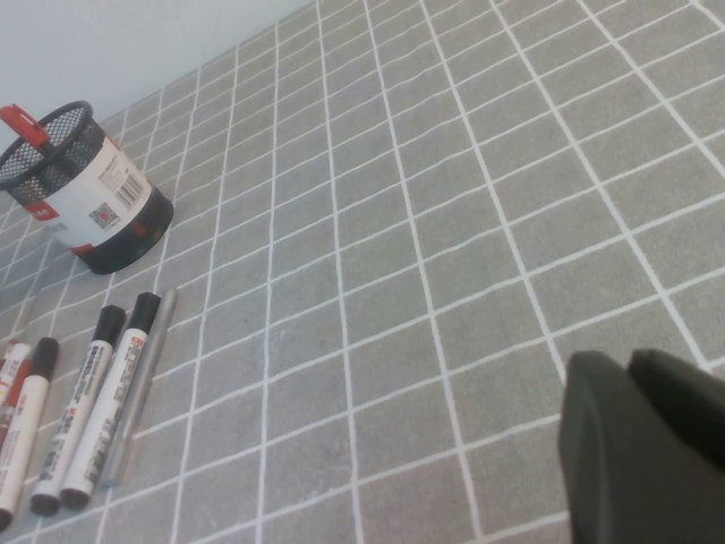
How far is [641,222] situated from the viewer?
307mm

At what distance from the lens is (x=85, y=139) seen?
0.480 metres

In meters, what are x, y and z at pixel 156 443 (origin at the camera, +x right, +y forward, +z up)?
(-0.106, 0.372, -0.089)

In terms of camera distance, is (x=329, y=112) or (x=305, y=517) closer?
(x=305, y=517)

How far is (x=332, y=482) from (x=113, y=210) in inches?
11.44

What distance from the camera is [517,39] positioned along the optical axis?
1.518 feet

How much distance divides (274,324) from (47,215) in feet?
0.700

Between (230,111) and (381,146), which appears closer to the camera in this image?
(381,146)

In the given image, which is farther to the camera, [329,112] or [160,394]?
[329,112]

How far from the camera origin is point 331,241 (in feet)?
1.368

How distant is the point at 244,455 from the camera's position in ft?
1.100

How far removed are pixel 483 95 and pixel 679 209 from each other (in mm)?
173

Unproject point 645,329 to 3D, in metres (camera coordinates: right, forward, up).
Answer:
(0.114, 0.270, -0.019)

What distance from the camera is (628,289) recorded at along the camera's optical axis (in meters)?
0.287

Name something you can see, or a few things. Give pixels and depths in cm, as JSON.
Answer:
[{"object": "holder", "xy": [85, 187], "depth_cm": 48.1}, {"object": "red pen", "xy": [25, 124], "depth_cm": 48.0}]

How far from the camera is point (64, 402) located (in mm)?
430

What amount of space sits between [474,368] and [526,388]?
0.027 metres

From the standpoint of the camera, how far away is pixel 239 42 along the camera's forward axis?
735 mm
